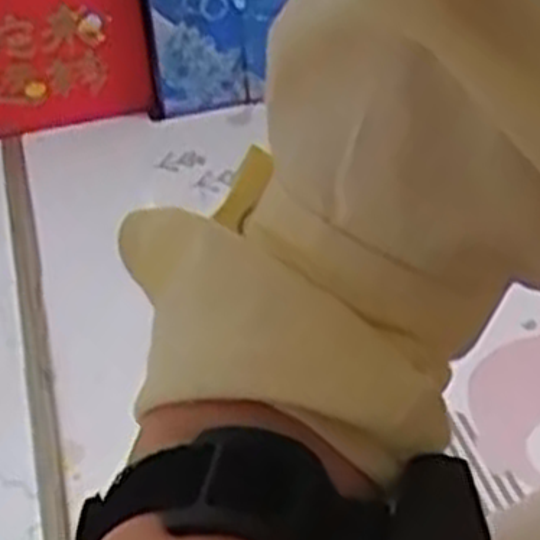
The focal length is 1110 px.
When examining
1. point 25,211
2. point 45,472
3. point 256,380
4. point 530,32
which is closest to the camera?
point 530,32

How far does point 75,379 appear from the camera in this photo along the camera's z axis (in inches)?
41.83

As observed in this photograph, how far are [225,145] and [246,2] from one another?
0.165m

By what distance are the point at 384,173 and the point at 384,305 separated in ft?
0.115

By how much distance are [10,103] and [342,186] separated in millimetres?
1098

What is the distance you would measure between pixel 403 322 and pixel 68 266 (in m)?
0.914

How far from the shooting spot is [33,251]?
1.183 meters

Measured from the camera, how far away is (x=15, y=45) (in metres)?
1.299

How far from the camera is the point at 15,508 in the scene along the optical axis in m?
0.922

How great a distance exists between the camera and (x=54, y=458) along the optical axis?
96.1 centimetres

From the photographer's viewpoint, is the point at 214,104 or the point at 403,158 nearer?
the point at 403,158

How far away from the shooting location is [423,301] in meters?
0.296

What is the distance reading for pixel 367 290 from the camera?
0.296 metres

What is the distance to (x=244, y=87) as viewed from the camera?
4.656 ft

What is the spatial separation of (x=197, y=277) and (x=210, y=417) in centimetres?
4.7

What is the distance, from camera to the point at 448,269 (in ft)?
0.964

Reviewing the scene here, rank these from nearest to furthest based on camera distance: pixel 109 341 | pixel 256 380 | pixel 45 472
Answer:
1. pixel 256 380
2. pixel 45 472
3. pixel 109 341

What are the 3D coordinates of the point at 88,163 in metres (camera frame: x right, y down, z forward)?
(-0.216, -0.126, 1.327)

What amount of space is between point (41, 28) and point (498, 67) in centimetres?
111.2

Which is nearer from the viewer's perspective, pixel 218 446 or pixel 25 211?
pixel 218 446

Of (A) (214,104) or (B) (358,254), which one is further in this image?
(A) (214,104)

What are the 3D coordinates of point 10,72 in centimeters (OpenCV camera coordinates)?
(-30.4, -23.1, 131.2)

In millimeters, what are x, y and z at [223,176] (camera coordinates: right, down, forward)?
(-55, -108, 1312)
